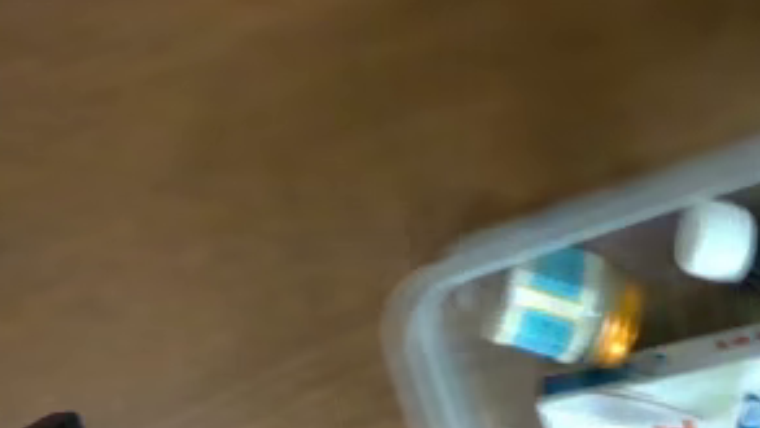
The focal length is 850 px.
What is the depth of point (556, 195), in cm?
35.2
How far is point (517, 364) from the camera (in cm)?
35.4
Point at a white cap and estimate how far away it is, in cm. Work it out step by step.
Location: (717, 224)
Edge pixels: (709, 279), (722, 202)
Span in pixels = √((722 - 709)² + (279 - 202)²) = 78 px
Real span ≈ 3.1 cm
Distance = focal length × real span / span in pixels = 850 × 3.1 / 78 = 33.8 cm
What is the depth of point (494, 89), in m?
0.347
